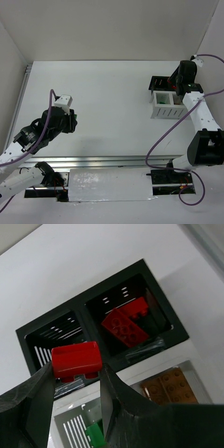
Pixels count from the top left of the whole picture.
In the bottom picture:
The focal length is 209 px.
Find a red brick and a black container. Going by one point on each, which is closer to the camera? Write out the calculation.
Red brick: pixel (75, 359), depth ~ 14.0 cm
Black container: pixel (83, 318), depth ~ 25.6 cm
Depths: 14.0 < 25.6
Answer: red brick
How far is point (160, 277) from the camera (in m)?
0.366
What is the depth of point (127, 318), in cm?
29.6
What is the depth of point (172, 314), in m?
0.226
